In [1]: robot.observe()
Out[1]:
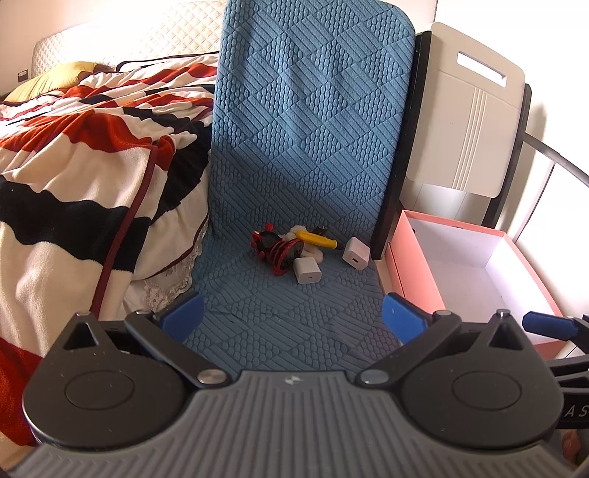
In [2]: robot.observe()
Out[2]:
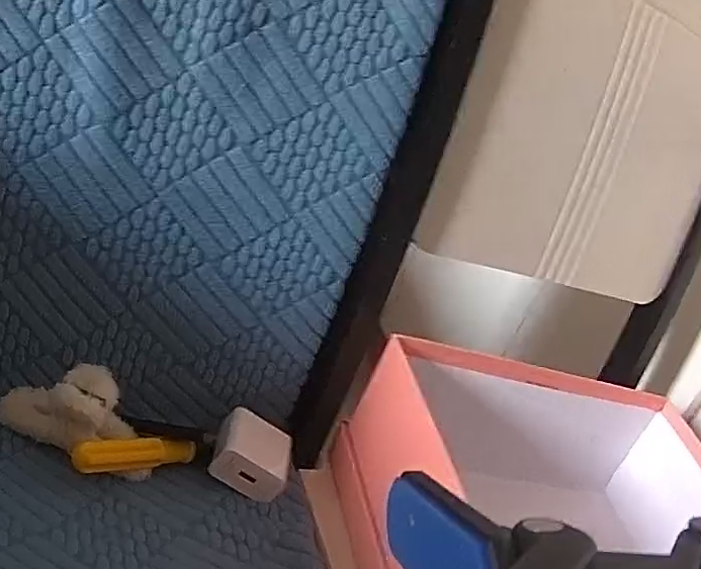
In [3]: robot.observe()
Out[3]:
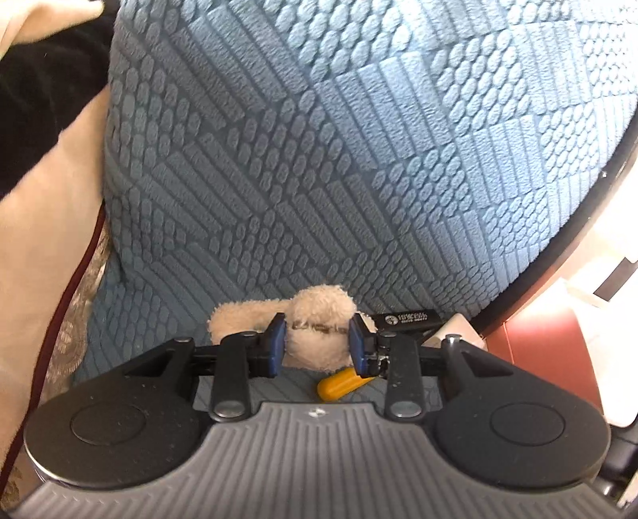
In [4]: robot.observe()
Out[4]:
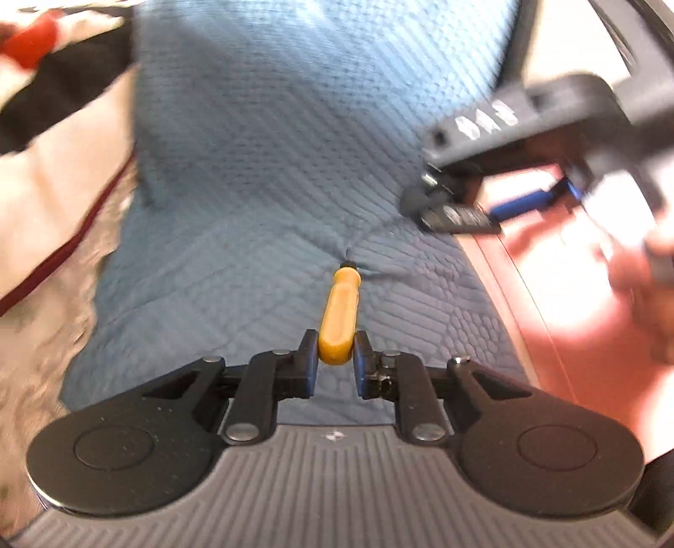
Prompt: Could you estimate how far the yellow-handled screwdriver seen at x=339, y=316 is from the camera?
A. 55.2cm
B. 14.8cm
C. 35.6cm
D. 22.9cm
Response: B

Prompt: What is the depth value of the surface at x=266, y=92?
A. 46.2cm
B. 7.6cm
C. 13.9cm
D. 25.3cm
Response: D

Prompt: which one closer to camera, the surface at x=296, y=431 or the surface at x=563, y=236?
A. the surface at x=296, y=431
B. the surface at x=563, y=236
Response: A

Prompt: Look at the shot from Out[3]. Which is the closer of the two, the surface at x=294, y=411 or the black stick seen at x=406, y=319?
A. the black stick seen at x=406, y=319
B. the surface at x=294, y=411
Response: B

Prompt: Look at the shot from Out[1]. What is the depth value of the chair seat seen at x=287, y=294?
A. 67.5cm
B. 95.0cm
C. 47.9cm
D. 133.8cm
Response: C

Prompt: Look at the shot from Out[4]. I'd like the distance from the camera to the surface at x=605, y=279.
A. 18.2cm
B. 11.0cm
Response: A

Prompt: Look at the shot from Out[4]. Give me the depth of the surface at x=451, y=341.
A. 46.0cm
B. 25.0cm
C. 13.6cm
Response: B

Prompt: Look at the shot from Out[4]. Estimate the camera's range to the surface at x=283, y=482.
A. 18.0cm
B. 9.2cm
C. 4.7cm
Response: C

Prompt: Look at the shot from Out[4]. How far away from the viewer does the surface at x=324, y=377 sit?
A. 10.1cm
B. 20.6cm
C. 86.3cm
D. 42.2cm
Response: B

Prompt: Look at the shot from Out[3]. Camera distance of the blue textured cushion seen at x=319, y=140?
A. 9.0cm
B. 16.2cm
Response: B

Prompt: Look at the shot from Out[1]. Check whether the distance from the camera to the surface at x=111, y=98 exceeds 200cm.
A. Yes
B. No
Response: B

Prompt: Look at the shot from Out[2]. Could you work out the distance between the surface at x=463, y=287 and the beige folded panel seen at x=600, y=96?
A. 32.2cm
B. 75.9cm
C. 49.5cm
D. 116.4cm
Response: B

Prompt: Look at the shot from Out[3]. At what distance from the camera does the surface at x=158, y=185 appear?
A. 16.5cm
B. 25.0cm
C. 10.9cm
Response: A

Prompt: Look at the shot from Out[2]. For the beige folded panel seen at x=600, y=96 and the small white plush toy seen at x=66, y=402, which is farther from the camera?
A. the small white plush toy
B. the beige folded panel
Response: B

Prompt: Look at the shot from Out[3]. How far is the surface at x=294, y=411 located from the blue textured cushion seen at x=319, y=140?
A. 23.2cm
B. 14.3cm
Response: B

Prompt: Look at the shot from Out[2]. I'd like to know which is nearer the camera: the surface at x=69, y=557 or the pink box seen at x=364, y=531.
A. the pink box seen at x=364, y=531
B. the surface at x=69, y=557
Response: B

